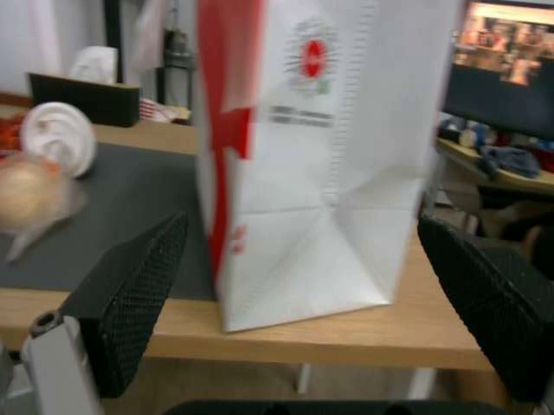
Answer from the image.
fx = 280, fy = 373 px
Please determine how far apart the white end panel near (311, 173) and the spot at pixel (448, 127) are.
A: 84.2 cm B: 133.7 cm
B
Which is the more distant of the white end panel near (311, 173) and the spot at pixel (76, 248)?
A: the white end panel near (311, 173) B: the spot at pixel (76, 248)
B
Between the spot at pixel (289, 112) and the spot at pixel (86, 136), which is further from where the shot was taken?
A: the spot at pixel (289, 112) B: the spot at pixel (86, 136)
B
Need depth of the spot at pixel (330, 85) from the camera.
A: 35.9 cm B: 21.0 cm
B
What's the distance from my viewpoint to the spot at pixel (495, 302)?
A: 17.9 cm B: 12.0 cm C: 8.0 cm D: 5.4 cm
C
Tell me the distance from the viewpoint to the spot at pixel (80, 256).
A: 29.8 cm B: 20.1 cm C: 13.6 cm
A
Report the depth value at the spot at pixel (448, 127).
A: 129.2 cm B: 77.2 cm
A
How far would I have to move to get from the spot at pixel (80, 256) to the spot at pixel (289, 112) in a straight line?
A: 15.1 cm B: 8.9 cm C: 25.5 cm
C
